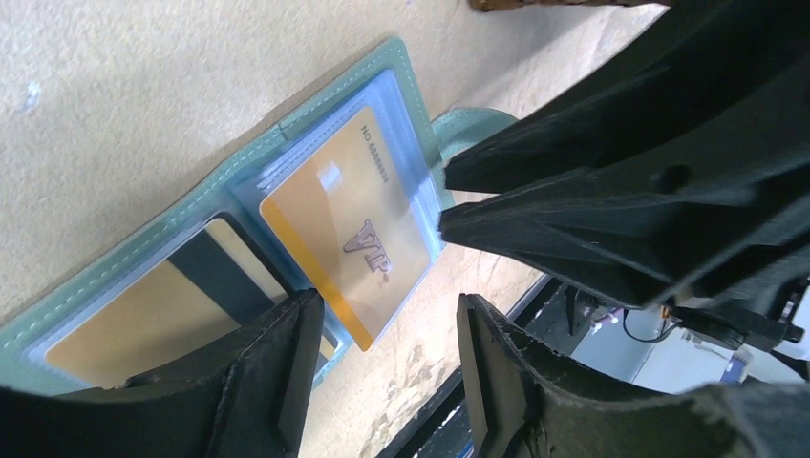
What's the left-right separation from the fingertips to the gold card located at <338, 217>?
To line the gripper up with the gold card located at <338, 217>, it needs to move 0.02 metres left.

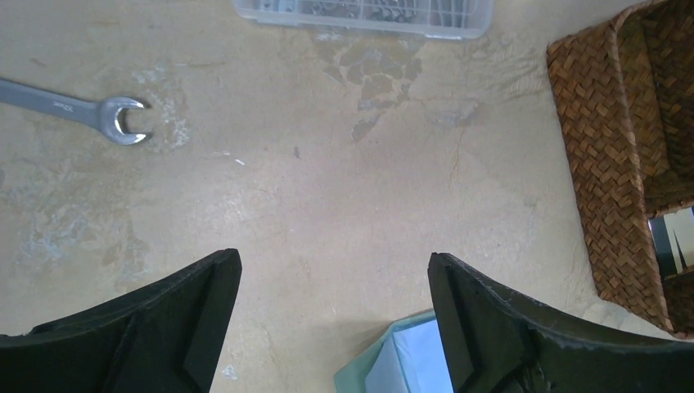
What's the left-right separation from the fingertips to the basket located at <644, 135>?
To line the gripper up with the basket located at <644, 135>, it needs to move 0.28 metres right.

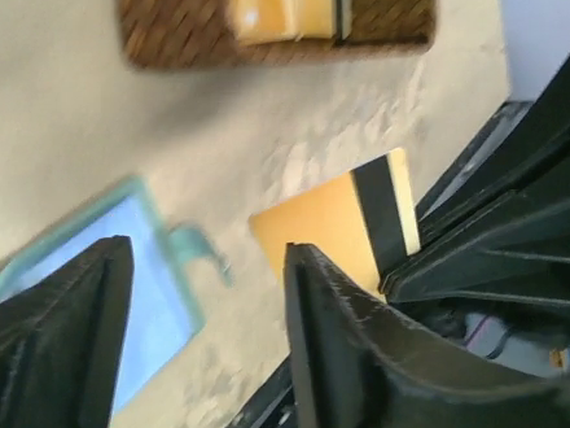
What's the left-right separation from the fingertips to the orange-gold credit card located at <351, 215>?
To line the gripper up with the orange-gold credit card located at <351, 215>, it needs to move 0.05 metres right.

